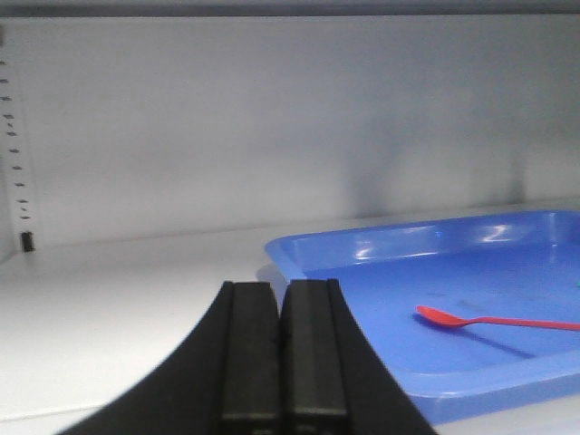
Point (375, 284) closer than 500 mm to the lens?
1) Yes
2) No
1)

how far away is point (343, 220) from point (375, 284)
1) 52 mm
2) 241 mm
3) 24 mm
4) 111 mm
2)

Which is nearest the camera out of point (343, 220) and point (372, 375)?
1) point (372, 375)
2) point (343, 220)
1)

